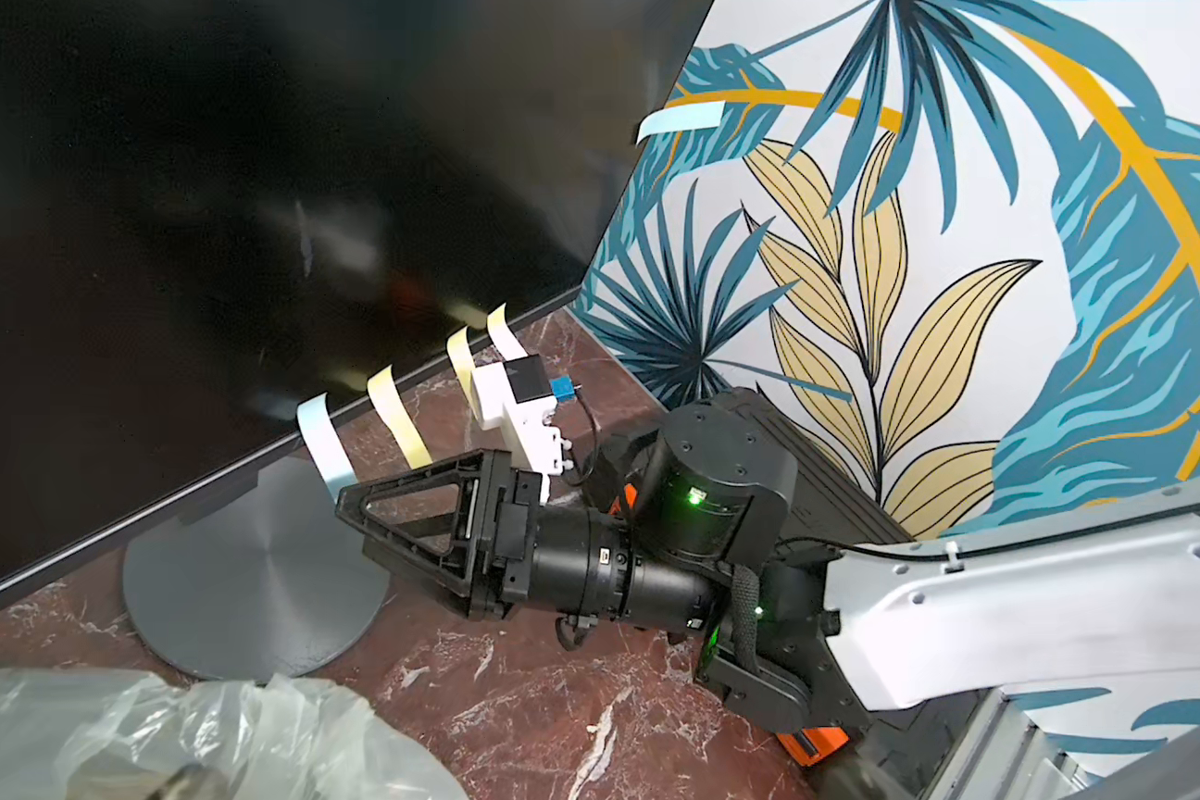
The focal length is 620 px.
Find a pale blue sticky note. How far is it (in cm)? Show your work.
Location: (681, 118)
Opposite edges: (639, 128), (723, 111)
Span in pixels = √((723 − 639)² + (128 − 111)²) = 86 px
Actual span ≈ 6.9 cm
Depth = focal length × actual span ÷ span in pixels = 620 × 6.9 ÷ 86 = 49.7 cm
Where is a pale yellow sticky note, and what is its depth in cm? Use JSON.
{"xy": [385, 396], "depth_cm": 41.2}
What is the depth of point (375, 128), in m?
0.267
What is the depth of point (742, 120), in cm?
71.1
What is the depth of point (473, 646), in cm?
51.4
